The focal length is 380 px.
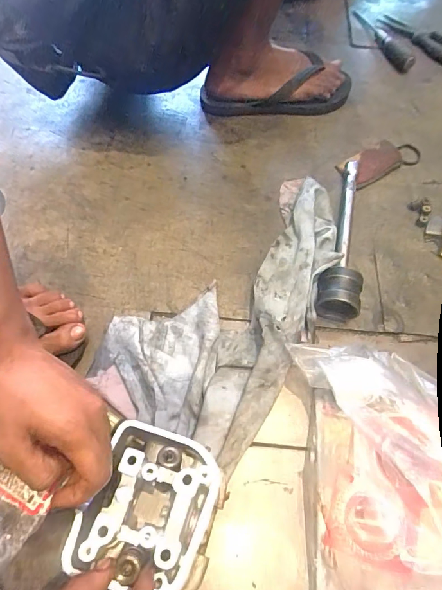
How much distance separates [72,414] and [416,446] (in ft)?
0.91

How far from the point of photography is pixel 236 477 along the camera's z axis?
0.39 meters

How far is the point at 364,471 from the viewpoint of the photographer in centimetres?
38.6

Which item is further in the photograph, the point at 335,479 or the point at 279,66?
the point at 279,66

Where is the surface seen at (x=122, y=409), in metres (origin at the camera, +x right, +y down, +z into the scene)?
(-0.109, 0.126, 0.418)

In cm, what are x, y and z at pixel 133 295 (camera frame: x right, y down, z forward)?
(-11.2, 0.0, 48.0)

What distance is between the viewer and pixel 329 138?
601 millimetres

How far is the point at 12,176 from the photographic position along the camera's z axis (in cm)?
56.8

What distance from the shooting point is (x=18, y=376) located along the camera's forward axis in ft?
0.87

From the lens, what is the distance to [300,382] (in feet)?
1.40

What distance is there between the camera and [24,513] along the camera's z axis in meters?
0.27

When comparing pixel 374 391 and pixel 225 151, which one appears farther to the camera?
pixel 225 151

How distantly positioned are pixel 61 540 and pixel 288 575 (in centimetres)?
21.9

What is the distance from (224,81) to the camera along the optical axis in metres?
0.58

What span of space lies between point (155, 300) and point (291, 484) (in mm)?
260

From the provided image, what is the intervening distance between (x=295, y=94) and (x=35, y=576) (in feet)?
2.27

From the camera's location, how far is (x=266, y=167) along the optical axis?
1.870 ft

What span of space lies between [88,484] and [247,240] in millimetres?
350

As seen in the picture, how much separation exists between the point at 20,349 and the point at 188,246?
0.28 meters

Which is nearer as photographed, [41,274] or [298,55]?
[41,274]

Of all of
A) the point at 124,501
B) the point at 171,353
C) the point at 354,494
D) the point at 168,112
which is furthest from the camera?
the point at 168,112

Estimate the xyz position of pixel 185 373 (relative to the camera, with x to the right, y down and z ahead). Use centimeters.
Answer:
(-4.1, 9.1, 43.7)

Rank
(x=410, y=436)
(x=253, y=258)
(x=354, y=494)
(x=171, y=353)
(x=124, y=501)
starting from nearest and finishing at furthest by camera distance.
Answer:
(x=124, y=501)
(x=410, y=436)
(x=354, y=494)
(x=171, y=353)
(x=253, y=258)
